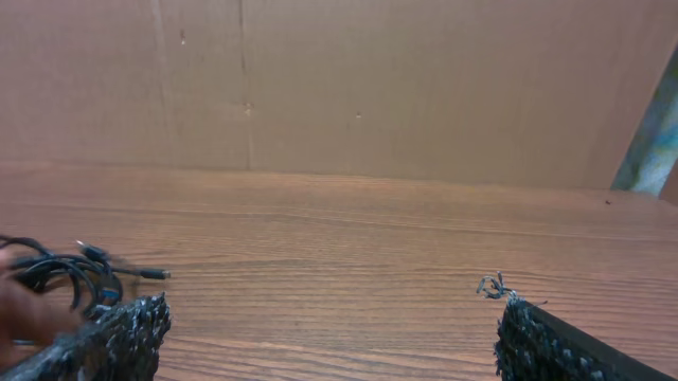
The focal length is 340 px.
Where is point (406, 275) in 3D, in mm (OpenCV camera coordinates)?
(79, 97, 386)

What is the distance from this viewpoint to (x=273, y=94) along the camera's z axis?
1.906 ft

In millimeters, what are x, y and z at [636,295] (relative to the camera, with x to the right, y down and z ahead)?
(328, 117, 372)

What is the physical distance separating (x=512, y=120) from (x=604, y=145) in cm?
17.4

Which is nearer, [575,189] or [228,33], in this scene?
[228,33]

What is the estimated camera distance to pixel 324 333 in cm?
30.8

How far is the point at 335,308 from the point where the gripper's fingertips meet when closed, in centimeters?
25.6

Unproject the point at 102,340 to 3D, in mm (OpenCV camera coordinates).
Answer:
(-48, 31, 69)

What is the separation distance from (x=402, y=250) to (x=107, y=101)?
56.0cm

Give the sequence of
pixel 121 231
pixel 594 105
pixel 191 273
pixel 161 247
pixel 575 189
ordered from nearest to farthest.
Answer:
pixel 191 273 < pixel 161 247 < pixel 121 231 < pixel 594 105 < pixel 575 189

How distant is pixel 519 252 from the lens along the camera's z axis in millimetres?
437

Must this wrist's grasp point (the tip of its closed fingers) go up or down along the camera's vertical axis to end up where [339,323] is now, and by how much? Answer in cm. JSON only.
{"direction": "down", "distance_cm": 9.1}

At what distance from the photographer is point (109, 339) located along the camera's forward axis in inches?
2.82

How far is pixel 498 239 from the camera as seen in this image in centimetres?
46.0

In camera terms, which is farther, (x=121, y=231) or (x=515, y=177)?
(x=515, y=177)

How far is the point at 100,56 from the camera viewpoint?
56.6 centimetres

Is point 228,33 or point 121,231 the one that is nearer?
point 121,231

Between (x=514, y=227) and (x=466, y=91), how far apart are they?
9.11 inches

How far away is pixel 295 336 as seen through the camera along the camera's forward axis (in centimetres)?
30.6

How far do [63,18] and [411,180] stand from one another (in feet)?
2.08

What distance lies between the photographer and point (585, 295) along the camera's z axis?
0.37m

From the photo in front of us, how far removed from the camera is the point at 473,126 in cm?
58.9

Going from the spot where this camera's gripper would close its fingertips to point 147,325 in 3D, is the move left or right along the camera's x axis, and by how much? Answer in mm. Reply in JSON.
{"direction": "left", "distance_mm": 47}

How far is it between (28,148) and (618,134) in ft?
3.50

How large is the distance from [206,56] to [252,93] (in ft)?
0.30

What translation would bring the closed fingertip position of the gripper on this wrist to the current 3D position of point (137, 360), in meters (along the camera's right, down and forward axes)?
(-0.048, 0.007, -0.012)

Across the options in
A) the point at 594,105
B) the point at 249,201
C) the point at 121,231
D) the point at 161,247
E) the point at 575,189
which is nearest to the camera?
the point at 161,247
